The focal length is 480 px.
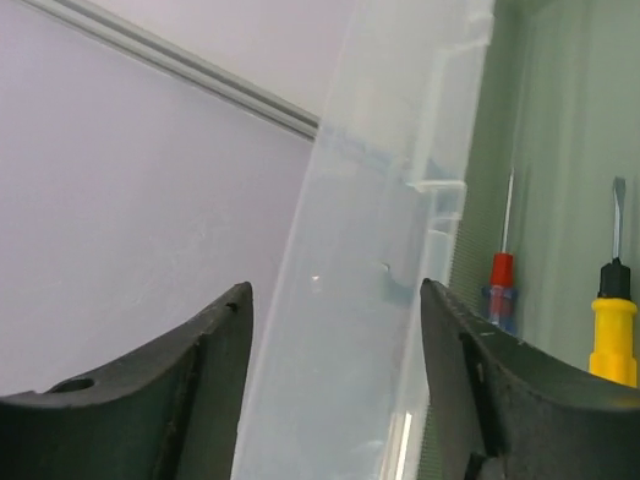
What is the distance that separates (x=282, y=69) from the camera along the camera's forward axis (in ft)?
2.26

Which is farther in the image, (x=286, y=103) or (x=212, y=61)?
(x=286, y=103)

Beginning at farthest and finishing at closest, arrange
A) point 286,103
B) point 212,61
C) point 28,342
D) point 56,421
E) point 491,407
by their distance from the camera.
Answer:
point 286,103 → point 212,61 → point 28,342 → point 491,407 → point 56,421

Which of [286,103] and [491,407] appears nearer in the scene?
[491,407]

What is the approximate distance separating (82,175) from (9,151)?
0.08 metres

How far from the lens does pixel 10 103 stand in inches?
22.68

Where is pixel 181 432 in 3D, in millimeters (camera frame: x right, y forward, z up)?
(-23, 83, -33)

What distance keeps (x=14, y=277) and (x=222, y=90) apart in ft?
1.15

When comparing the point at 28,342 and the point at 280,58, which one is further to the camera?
the point at 280,58

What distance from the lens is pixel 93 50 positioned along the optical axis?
62.4cm

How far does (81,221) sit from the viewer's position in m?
0.59

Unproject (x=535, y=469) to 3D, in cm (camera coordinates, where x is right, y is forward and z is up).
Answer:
(2.8, 6.1, -3.0)

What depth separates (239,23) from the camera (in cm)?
66.6

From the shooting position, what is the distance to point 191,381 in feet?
0.29

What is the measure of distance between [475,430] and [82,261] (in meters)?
0.59

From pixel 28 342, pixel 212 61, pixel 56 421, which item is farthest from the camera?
pixel 212 61

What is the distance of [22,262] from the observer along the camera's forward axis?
56.3 centimetres

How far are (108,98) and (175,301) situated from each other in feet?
0.91

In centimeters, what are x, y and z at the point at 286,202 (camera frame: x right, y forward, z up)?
(-4.8, 72.0, 5.6)

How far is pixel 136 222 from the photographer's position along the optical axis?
0.62 metres

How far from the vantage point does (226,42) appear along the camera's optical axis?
2.166ft

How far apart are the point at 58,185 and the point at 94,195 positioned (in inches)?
1.62

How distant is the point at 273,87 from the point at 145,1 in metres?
0.20
